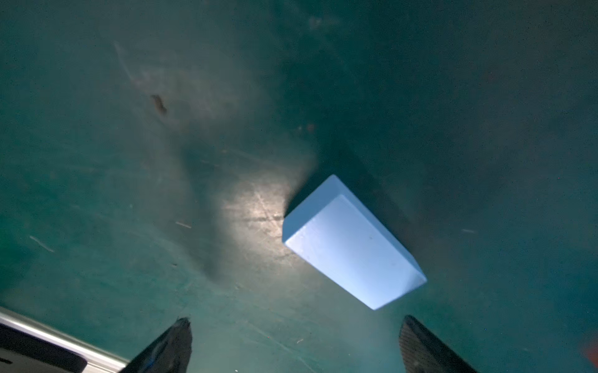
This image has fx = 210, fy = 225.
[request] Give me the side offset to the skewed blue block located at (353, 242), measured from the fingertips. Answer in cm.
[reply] 2.1 cm right
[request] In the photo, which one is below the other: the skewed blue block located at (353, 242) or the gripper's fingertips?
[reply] the gripper's fingertips
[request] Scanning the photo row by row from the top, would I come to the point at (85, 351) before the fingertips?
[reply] no
